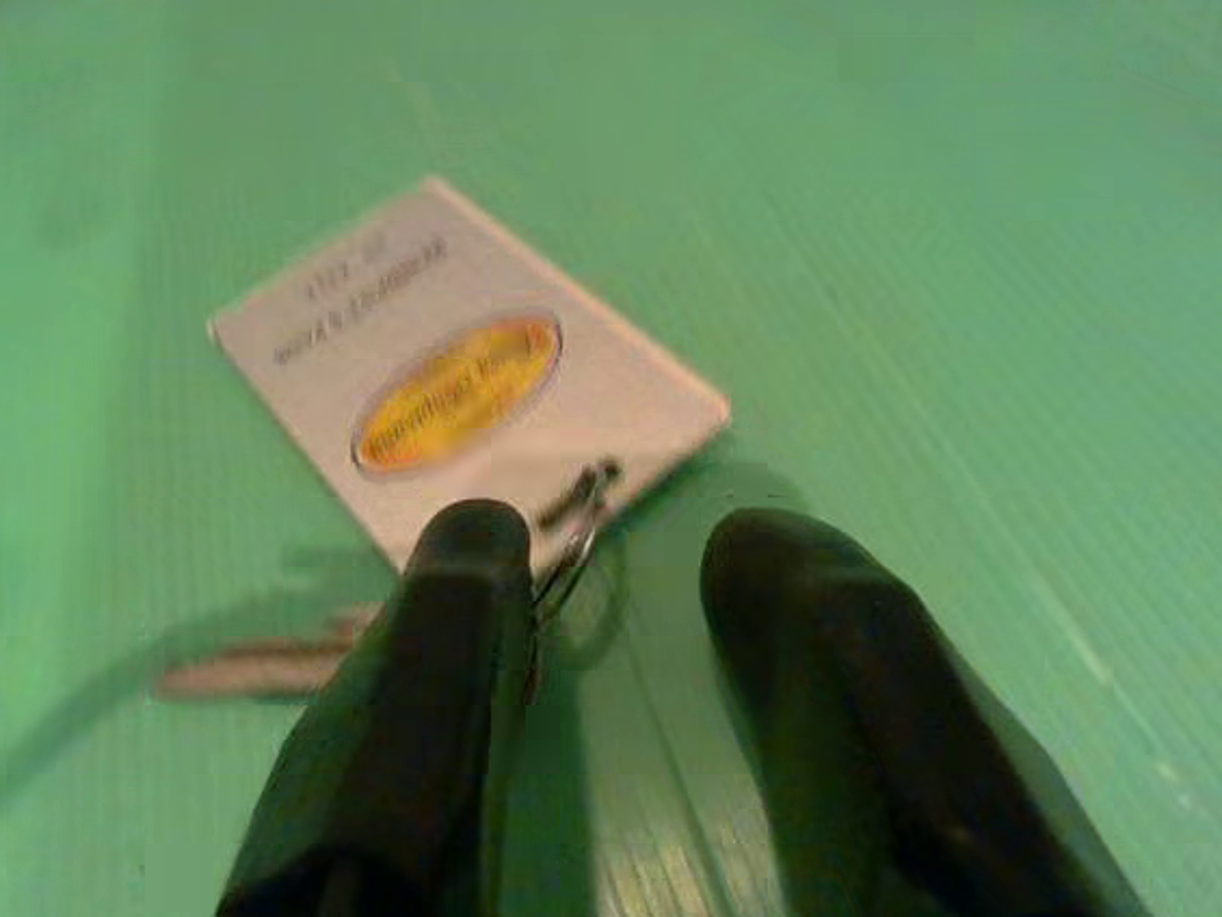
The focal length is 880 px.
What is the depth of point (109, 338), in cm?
18.4
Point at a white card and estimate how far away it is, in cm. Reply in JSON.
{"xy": [463, 366], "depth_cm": 14.6}
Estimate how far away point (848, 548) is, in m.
0.085
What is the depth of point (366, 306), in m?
0.162
